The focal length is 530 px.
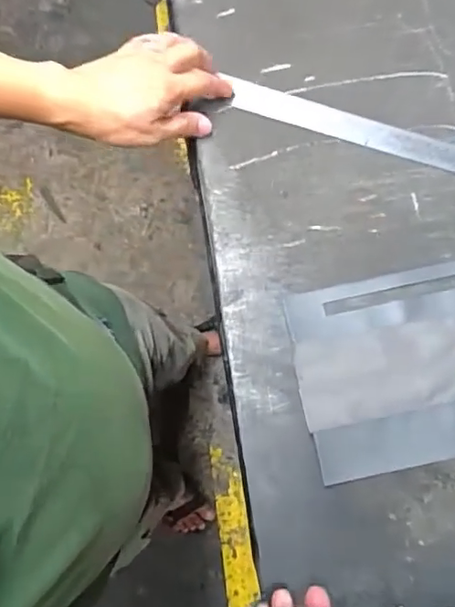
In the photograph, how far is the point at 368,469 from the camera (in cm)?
44.9

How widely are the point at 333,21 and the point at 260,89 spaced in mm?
116

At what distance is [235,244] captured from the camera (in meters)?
0.525

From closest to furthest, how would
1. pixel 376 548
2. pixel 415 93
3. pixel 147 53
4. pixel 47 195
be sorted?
pixel 376 548 < pixel 147 53 < pixel 415 93 < pixel 47 195

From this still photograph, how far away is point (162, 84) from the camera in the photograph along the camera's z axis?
0.503 metres

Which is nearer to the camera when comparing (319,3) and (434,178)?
(434,178)

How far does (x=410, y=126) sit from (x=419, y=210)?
9.5 cm

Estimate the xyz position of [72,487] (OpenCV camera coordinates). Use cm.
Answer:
(-8.6, 10.3, 29.1)

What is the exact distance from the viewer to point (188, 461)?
1.221 meters

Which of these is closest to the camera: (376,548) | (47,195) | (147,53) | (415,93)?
(376,548)

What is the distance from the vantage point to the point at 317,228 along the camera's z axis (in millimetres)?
522

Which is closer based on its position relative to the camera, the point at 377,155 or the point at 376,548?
the point at 376,548

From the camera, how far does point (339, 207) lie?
0.528 meters

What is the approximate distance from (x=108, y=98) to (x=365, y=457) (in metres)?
0.387

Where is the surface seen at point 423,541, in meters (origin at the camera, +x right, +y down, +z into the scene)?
(0.168, 0.204, 0.431)

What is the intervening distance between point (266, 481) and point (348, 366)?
5.00 inches

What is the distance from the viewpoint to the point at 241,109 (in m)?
0.568

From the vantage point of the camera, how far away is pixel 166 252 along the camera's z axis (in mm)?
1482

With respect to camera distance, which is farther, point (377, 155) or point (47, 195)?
point (47, 195)

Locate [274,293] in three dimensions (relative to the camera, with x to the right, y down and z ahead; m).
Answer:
(0.045, -0.008, 0.506)

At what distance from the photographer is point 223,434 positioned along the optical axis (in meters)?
1.345

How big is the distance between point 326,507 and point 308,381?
4.37 inches

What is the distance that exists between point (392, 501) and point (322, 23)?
49.7 cm
